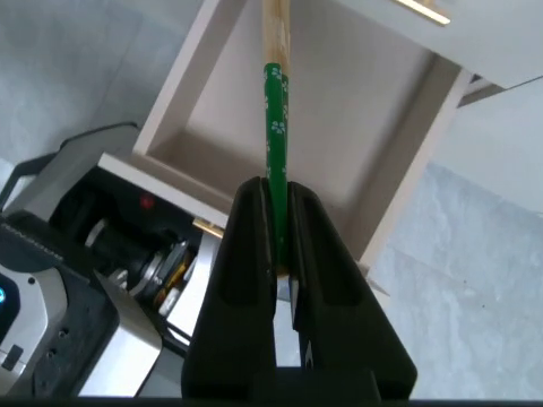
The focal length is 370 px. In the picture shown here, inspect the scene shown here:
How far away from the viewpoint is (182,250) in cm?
85.4

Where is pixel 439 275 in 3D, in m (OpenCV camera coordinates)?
(0.446, 0.192, 1.012)

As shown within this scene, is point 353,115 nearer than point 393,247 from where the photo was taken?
Yes

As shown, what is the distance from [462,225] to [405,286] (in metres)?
0.21

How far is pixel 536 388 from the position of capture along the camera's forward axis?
1.06 m

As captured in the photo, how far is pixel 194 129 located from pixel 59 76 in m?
0.57

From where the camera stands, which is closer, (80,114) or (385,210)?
(385,210)

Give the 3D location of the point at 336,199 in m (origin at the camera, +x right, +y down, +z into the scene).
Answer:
(0.107, -0.007, 0.623)

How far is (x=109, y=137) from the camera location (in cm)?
73.8

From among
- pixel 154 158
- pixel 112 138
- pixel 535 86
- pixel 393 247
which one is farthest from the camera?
pixel 393 247

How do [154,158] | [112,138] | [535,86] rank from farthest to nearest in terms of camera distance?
1. [112,138]
2. [154,158]
3. [535,86]

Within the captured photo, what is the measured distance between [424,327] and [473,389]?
0.23 metres

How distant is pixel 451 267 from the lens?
1.01 metres

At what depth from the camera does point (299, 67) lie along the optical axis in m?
0.59

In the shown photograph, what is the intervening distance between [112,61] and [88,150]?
0.31m

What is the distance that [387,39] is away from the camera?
1.917 ft

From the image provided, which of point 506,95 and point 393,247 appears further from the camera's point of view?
point 393,247

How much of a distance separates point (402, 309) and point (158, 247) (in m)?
0.67

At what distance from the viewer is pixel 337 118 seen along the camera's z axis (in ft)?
1.99

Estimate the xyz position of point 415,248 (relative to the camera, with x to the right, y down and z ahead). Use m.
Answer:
(0.378, 0.118, 0.998)

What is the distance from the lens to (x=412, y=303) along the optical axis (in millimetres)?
1030

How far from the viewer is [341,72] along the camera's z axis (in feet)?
1.95

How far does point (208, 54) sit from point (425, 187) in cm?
67.2
